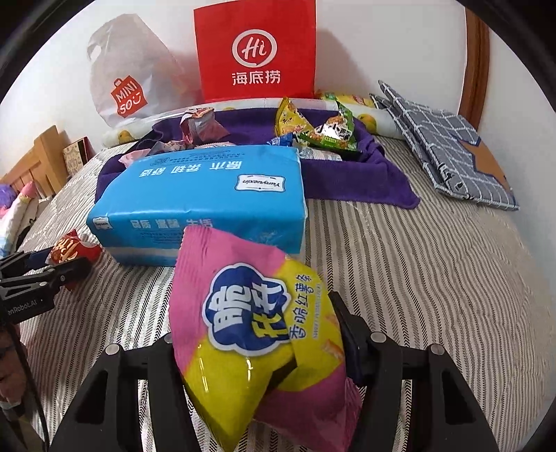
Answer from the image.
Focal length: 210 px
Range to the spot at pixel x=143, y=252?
About 0.134 m
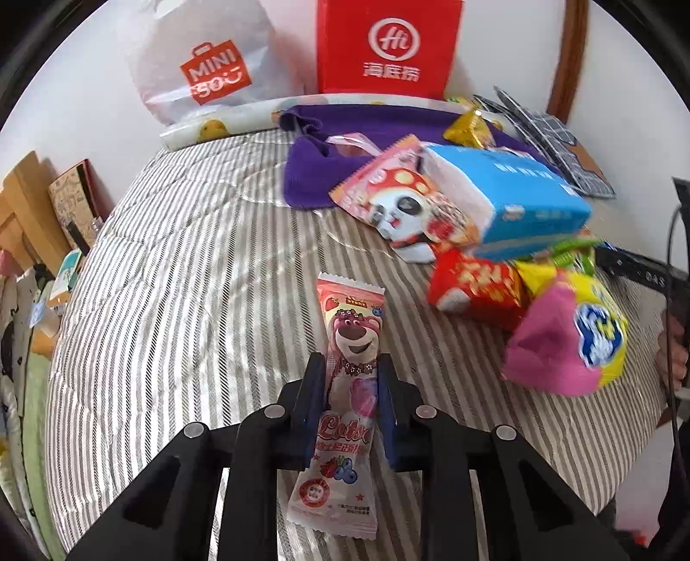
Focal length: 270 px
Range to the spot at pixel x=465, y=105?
About 0.402 m
